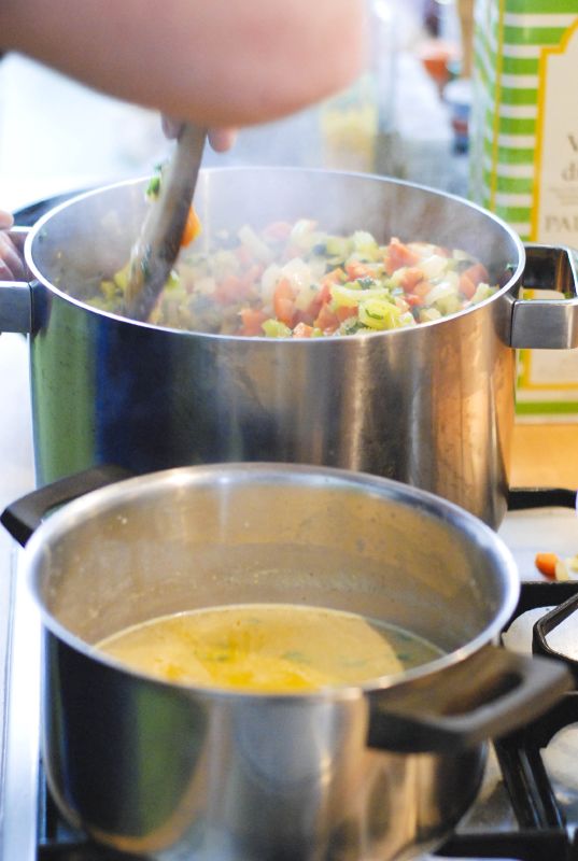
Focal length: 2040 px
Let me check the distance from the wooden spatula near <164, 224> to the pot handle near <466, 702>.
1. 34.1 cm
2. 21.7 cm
1
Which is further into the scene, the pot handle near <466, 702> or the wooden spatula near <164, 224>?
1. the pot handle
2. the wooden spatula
2
